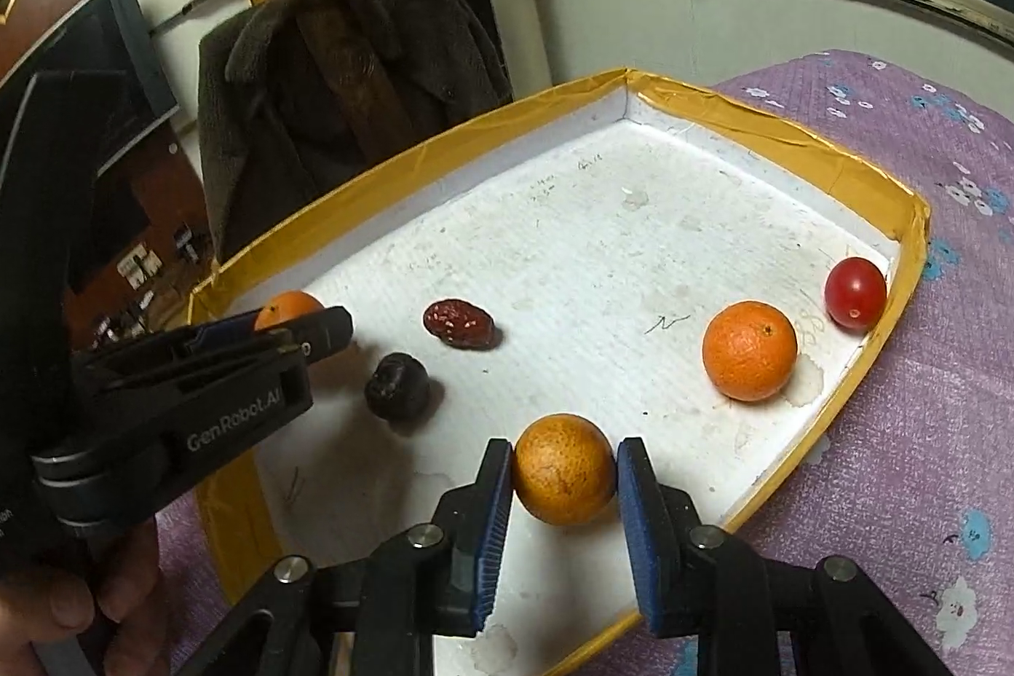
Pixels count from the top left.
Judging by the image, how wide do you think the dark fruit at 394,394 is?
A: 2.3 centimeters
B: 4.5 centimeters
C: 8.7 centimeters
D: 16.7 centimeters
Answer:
A
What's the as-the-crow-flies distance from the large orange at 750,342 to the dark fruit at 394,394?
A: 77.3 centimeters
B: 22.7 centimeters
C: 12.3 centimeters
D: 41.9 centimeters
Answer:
C
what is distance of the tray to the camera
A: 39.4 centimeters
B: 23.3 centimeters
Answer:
B
